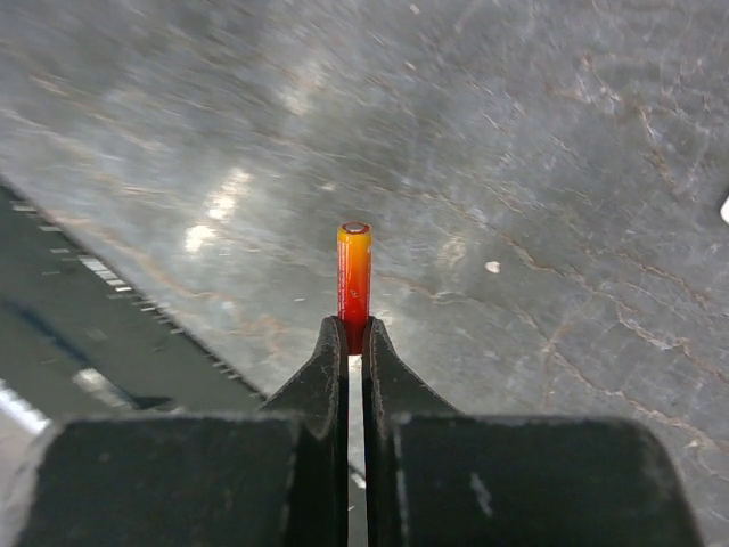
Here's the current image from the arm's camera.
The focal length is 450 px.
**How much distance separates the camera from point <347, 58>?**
About 8.8 inches

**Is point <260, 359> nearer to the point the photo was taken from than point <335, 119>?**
No

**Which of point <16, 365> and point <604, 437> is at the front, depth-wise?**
Point <604, 437>

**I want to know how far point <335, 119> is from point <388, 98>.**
About 1.2 inches

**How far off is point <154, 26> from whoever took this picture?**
About 9.1 inches

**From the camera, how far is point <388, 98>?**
About 8.9 inches

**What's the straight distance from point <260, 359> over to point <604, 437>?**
About 9.9 inches

